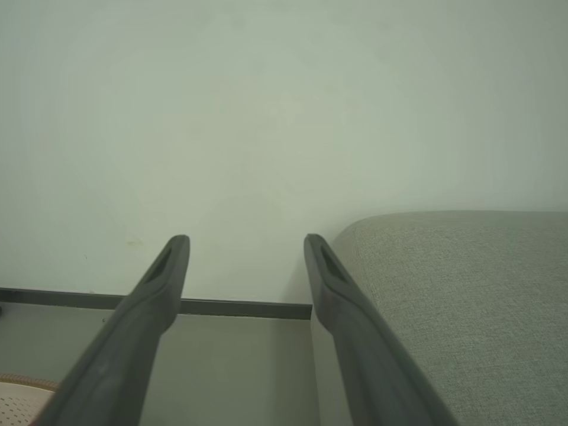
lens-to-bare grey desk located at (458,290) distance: not in this picture
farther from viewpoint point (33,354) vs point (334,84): point (33,354)
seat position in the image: (487,302)
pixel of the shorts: not in frame
